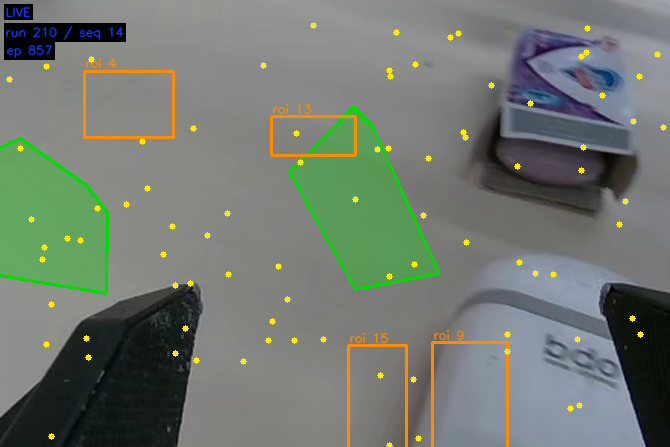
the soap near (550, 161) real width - 1.8 cm
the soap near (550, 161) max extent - 4.7 cm
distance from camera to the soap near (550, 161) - 26.1 cm
